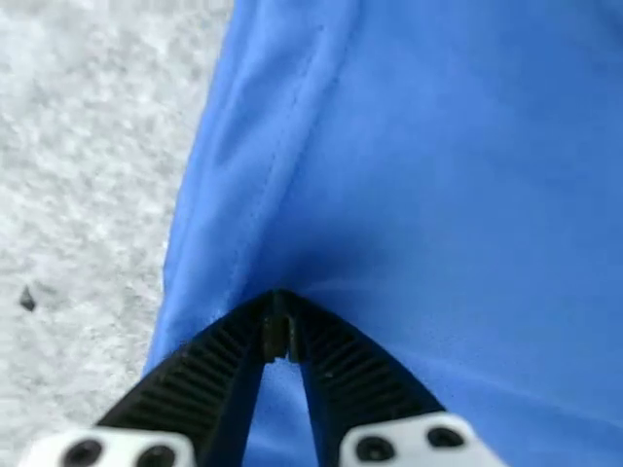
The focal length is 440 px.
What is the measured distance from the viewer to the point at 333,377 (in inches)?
3.69

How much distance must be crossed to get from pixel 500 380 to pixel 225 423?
3.93 inches

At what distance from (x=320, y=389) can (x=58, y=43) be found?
0.297 ft

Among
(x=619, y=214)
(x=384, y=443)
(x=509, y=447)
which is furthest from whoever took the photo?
(x=509, y=447)

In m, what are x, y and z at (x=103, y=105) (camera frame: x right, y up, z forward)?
(-0.044, 0.028, 0.100)

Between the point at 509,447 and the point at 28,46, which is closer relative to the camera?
the point at 28,46

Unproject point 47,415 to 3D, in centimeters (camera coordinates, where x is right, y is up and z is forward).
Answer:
(-8.6, -6.3, 15.1)

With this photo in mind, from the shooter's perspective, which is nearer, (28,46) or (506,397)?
(28,46)

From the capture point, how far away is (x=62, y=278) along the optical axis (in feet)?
0.41

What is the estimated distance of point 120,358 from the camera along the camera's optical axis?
0.455 feet

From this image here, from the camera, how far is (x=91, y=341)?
13.5 centimetres

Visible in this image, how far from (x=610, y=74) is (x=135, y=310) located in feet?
0.43

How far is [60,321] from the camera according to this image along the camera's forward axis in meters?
0.13

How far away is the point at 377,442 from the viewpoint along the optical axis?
0.08m

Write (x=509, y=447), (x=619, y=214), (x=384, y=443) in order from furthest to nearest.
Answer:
1. (x=509, y=447)
2. (x=619, y=214)
3. (x=384, y=443)

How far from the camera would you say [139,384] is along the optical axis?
9.2 cm

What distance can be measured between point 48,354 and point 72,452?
76mm

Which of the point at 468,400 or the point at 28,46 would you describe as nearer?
the point at 28,46

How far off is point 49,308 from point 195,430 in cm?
7.2

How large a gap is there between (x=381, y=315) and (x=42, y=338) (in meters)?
0.10

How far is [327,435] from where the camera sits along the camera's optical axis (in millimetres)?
83

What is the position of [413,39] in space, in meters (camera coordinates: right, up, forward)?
(0.023, 0.039, 0.091)

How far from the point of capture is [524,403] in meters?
0.15
